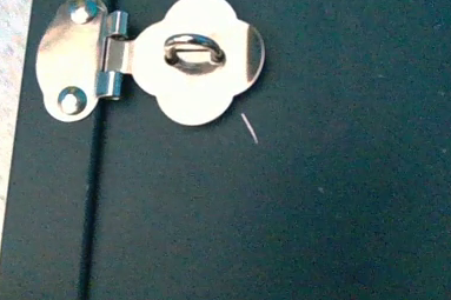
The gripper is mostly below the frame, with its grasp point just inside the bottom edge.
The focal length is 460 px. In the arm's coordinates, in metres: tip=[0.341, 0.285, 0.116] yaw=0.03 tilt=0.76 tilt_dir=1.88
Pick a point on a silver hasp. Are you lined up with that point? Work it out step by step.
Silver hasp: at (152, 74)
Spot straight below the gripper: (218, 286)
Error right in the picture: about -0.005 m
Error up in the picture: about 0.037 m
Picture right, in the arm's axes = (cos(yaw), sin(yaw)) = (cos(0.03), sin(0.03)) = (1.000, 0.030)
Picture up, in the arm's axes = (-sin(yaw), cos(yaw)) = (-0.030, 1.000)
Move = error right * picture right + error up * picture up = -0.005 * (1.000, 0.030) + 0.037 * (-0.030, 1.000) = (-0.006, 0.037) m
New position = tip + move = (0.341, 0.285) + (-0.006, 0.037) = (0.335, 0.322) m
Length of the move = sqrt((-0.006)^2 + 0.037^2) = 0.037 m
Lined up (within 0.02 m)? 0.037 >= 0.02, so no
